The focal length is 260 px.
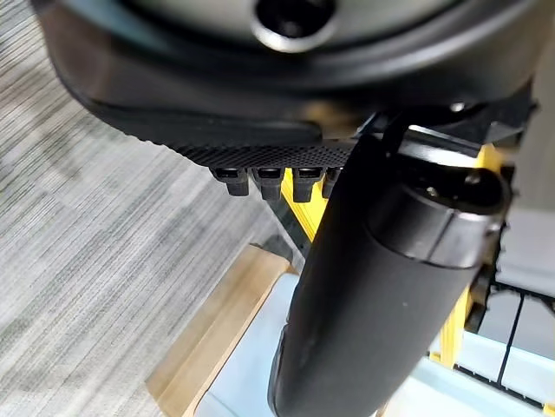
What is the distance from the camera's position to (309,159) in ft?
0.325

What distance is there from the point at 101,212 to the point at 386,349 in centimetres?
66.7

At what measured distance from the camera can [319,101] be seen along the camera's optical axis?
0.050 m

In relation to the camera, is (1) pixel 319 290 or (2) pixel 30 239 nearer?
(1) pixel 319 290

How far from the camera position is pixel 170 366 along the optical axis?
72.3cm

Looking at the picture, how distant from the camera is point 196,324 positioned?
2.548 feet

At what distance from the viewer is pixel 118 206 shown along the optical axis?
0.591 metres

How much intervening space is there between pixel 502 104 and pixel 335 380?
80 mm

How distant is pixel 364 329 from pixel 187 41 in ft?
0.234

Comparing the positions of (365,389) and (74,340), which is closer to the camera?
(365,389)

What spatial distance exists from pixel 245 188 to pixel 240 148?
98mm

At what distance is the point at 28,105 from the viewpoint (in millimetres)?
464

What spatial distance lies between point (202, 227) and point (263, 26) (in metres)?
0.746

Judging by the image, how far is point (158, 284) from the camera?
68.4 cm

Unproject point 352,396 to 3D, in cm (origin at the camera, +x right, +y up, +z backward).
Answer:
(1.9, -5.4, -8.0)

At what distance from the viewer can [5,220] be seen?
18.44 inches

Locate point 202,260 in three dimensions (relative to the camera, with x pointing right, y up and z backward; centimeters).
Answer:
(-25.4, -11.8, -76.2)

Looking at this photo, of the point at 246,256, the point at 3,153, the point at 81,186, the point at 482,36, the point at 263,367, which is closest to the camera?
the point at 482,36

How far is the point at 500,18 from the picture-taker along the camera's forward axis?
1.43 inches

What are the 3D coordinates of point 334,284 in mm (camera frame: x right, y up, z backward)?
(11, -17, -67)

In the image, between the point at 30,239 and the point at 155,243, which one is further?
the point at 155,243

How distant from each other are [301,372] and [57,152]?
0.642 metres

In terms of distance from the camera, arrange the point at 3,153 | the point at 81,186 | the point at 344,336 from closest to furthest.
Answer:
the point at 344,336 < the point at 3,153 < the point at 81,186
